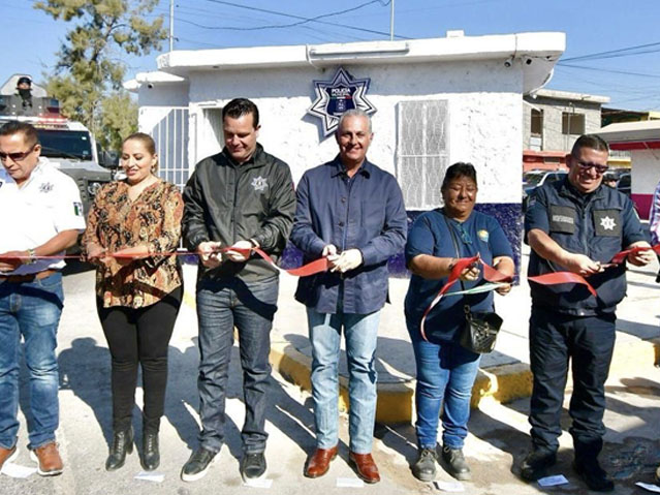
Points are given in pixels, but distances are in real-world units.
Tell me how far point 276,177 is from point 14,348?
5.70 feet

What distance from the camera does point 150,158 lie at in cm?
381

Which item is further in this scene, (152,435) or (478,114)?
(478,114)

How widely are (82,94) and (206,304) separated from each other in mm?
25073

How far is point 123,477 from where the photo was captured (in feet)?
12.1

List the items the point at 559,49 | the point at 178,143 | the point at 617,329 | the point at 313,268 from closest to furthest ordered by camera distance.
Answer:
the point at 313,268, the point at 617,329, the point at 559,49, the point at 178,143

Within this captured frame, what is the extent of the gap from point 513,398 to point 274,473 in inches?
83.7

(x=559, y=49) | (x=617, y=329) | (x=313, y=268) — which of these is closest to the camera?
(x=313, y=268)

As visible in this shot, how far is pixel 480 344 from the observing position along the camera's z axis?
3.46 m

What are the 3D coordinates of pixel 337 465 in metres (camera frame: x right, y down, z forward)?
(0.04, 1.27, 3.83)

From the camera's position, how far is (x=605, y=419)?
179 inches

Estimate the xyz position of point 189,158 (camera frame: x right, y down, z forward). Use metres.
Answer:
(-2.09, -1.32, 9.84)

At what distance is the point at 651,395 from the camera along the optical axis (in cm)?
504

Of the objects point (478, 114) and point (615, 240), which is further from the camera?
point (478, 114)

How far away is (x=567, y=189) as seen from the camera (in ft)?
12.0

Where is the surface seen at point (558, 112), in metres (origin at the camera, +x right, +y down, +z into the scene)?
(12.98, -7.69, 36.71)

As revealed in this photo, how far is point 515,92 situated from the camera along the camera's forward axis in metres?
8.29

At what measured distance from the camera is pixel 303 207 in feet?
12.4

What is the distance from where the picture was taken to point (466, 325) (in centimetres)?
352

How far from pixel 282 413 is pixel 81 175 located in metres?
6.06

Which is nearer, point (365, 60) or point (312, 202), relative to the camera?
point (312, 202)

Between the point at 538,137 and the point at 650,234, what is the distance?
34700mm

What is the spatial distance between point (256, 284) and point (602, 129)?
25.8 meters
